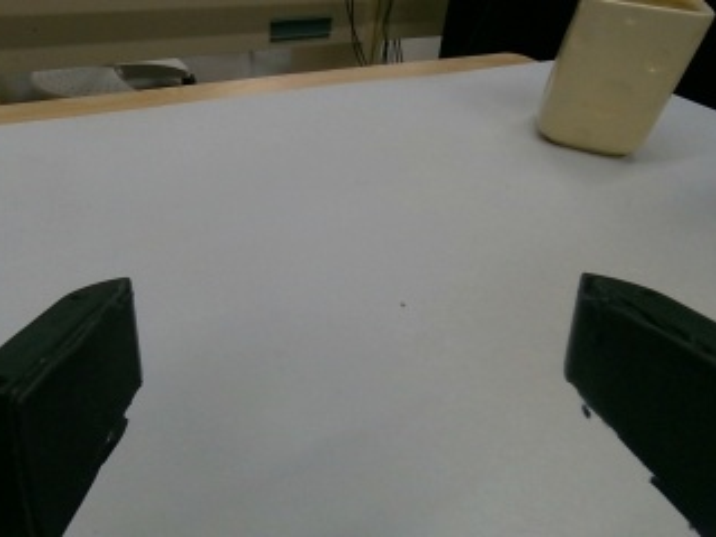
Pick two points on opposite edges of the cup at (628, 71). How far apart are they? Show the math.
Physical size ≈ 8.6 cm
Opposite edges: (564, 43), (672, 91)
Size in the image = √((672 − 564)² + (91 − 43)²) = 118 px
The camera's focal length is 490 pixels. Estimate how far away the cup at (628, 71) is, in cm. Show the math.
Depth = focal length × physical size / size in the image = 490 × 8.6 / 118 = 35.7 cm
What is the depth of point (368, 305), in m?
0.248
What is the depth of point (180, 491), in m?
0.171
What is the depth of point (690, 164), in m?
0.394
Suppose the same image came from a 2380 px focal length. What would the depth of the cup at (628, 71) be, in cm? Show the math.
Depth = focal length × physical size / size in the image = 2380 × 8.6 / 118 = 173.5 cm
